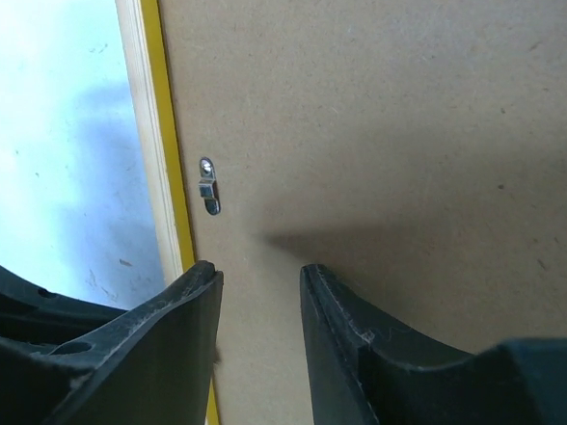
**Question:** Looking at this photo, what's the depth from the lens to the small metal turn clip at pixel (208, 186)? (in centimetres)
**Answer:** approx. 17.3 centimetres

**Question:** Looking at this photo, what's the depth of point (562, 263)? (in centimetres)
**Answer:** approx. 10.6 centimetres

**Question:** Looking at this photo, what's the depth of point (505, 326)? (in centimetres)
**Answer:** approx. 12.0 centimetres

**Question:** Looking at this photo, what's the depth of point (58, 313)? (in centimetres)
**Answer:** approx. 19.4 centimetres

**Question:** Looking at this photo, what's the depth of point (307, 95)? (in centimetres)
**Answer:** approx. 13.3 centimetres

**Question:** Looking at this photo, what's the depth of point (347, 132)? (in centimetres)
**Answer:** approx. 12.9 centimetres

